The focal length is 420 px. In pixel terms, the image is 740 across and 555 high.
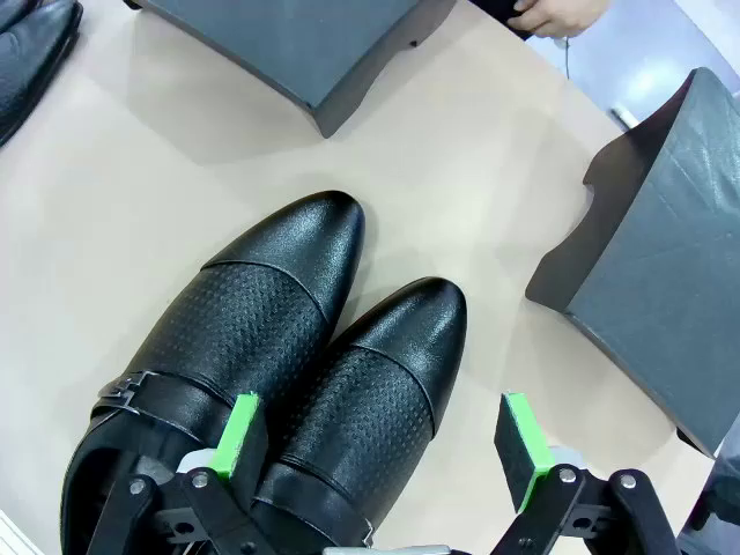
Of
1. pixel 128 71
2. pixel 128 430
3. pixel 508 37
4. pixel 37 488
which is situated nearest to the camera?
pixel 128 430

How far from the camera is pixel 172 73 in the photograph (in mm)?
264

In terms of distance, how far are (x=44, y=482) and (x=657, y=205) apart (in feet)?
1.50

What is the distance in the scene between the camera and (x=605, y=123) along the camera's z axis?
32.1 centimetres

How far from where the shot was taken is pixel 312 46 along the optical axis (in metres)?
0.21

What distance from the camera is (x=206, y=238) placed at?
0.25 meters

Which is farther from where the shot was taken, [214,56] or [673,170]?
[214,56]

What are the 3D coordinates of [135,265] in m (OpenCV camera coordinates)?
(-0.153, -0.013, 0.244)

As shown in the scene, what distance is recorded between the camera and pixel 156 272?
0.25 metres

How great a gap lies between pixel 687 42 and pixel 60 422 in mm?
2584

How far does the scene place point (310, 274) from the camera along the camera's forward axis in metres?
0.22

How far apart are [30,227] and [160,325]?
0.514 ft

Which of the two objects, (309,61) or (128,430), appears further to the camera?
(309,61)

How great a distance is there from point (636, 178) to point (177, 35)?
35.5 centimetres

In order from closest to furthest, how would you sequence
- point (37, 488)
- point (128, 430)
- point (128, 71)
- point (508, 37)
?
point (128, 430), point (37, 488), point (128, 71), point (508, 37)

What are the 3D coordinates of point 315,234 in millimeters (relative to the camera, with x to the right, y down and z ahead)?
(-30, -28, 223)

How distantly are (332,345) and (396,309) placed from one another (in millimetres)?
39

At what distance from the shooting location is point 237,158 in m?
0.26

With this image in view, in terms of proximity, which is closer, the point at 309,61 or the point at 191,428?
the point at 191,428

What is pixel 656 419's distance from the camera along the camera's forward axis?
290 millimetres

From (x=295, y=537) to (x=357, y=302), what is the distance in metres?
0.15

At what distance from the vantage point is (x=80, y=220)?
0.24 meters

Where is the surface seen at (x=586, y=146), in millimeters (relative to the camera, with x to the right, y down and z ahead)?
(184, -119, 312)
